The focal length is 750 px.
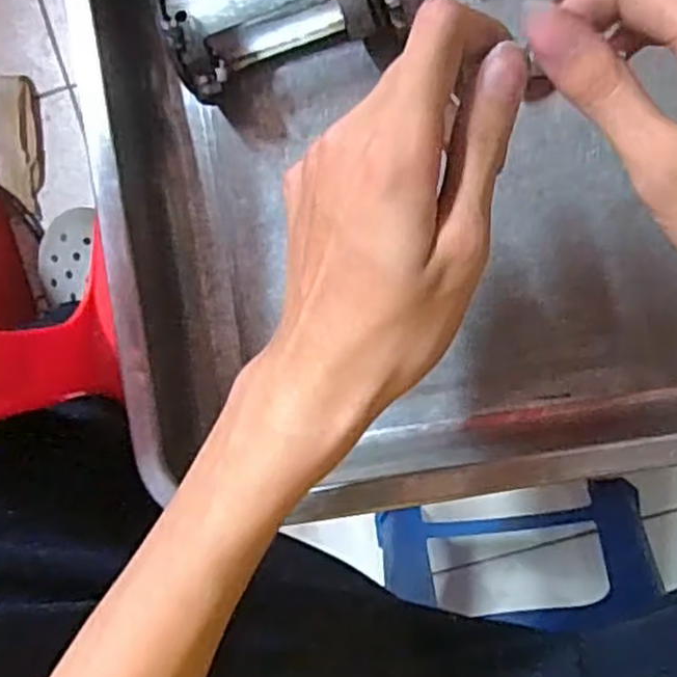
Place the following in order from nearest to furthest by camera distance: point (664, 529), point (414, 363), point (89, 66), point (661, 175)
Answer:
1. point (661, 175)
2. point (414, 363)
3. point (89, 66)
4. point (664, 529)

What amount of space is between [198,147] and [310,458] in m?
0.201

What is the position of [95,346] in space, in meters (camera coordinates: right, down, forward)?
(-0.121, 0.003, 0.383)

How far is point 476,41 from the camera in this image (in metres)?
0.219

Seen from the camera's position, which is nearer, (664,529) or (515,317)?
(515,317)

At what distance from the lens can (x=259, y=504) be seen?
10.06 inches

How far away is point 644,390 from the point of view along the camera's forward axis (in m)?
0.353

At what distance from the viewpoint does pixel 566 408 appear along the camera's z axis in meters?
0.357

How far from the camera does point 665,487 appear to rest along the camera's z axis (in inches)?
29.85

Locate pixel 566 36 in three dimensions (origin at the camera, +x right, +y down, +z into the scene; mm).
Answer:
(68, -90, 214)

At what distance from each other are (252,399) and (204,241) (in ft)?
0.479

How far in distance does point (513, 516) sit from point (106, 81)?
2.050 feet

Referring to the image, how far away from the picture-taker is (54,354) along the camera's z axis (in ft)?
1.178

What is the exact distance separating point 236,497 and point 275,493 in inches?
0.54

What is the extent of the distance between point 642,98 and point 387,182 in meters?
0.080

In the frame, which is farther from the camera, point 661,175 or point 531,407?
point 531,407

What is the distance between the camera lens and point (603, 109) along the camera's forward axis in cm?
21.7

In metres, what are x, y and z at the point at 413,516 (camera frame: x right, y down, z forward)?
(0.078, 0.179, 0.766)

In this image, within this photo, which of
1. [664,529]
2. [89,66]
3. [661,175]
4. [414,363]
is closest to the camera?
[661,175]

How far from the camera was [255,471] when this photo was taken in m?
0.255

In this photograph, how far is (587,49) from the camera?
0.213m

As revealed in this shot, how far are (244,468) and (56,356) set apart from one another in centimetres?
14.9

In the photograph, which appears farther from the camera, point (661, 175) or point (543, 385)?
point (543, 385)
